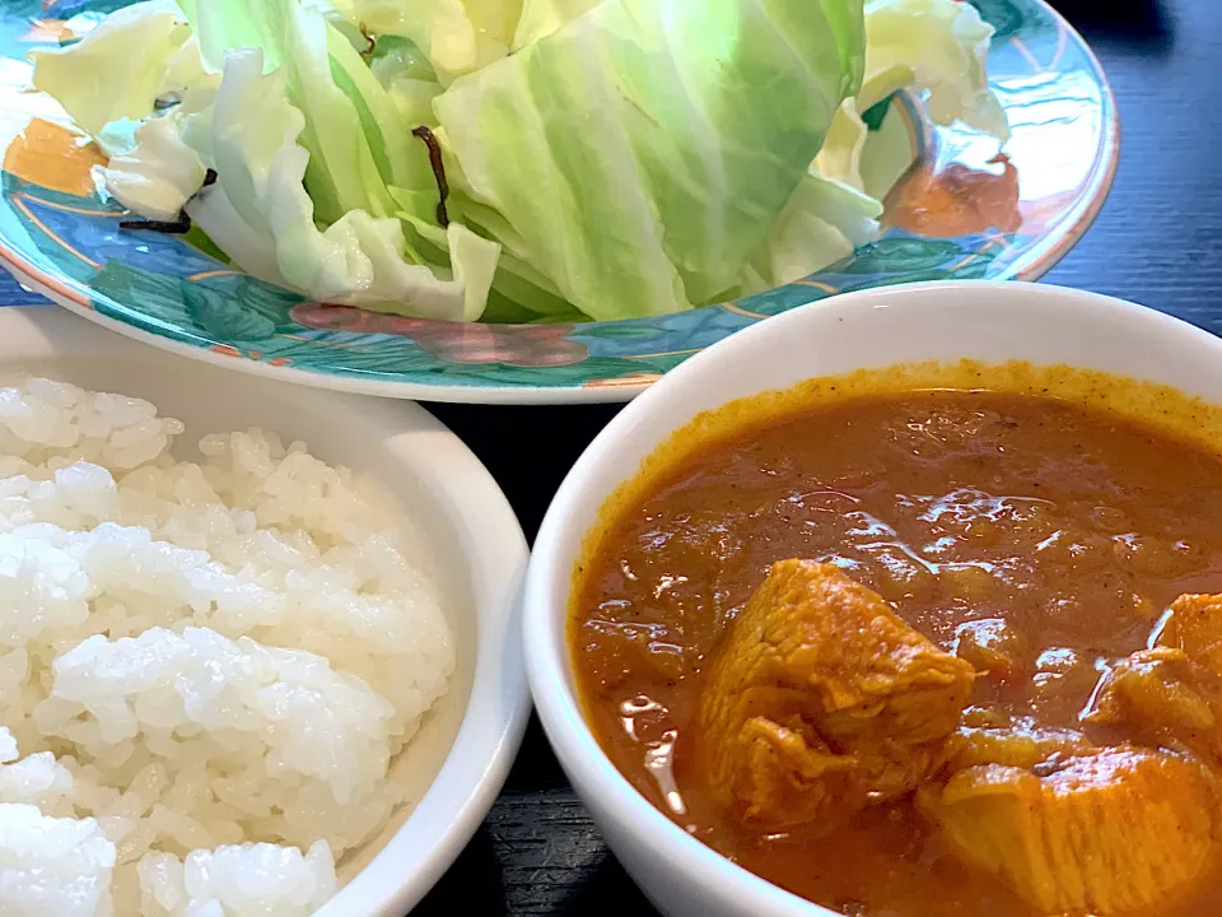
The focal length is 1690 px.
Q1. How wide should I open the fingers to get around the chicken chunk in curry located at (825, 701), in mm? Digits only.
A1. 38

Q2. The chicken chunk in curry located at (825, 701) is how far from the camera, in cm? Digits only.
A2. 24.9

